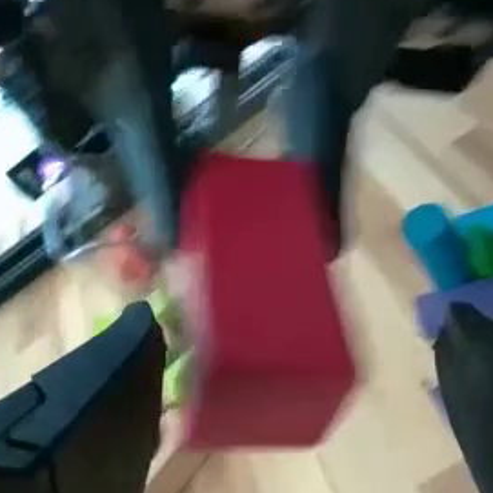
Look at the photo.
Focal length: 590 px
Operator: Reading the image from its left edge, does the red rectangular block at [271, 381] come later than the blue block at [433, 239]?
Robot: No.
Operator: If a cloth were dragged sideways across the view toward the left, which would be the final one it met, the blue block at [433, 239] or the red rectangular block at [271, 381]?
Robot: The red rectangular block.
